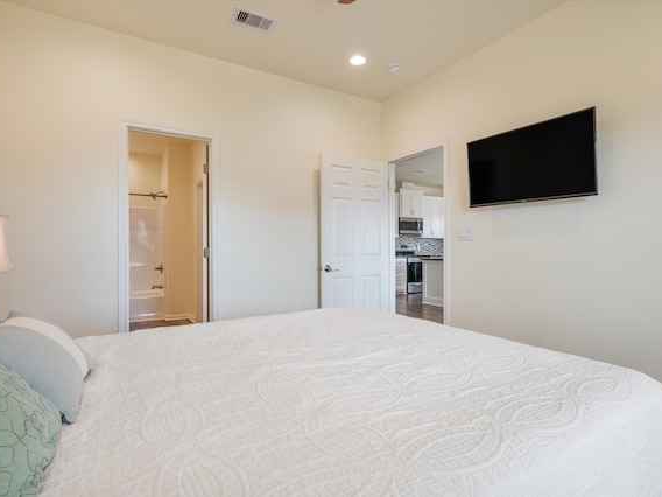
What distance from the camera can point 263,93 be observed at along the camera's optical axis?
11.1 feet

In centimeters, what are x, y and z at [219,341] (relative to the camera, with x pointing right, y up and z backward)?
(-52, -43, -166)

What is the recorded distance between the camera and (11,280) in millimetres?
2473

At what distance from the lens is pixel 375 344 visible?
1.55 metres

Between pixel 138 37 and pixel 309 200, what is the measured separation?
1.93 metres

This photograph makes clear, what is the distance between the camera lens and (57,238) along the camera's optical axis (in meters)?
2.59

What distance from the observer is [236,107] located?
10.7 ft

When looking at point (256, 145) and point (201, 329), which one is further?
point (256, 145)

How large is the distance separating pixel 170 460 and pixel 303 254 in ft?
9.45

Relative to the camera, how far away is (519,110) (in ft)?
8.65

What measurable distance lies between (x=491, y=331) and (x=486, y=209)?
3.32 feet

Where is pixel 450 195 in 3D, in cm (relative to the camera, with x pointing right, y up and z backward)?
(110, 49, -319)

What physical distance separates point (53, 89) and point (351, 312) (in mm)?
2654

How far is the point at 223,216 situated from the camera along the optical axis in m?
3.17

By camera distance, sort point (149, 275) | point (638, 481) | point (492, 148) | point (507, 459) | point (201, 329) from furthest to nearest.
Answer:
point (149, 275)
point (492, 148)
point (201, 329)
point (638, 481)
point (507, 459)

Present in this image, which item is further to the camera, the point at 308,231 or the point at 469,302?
the point at 308,231

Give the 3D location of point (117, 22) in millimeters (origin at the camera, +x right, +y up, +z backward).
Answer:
(-1582, 1672, -2654)

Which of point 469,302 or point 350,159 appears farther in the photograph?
point 350,159

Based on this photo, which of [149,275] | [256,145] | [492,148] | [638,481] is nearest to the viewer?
[638,481]

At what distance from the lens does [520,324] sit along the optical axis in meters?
2.63

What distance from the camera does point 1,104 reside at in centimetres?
245

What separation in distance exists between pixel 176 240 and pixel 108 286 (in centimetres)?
287

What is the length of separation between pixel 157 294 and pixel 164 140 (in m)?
2.32
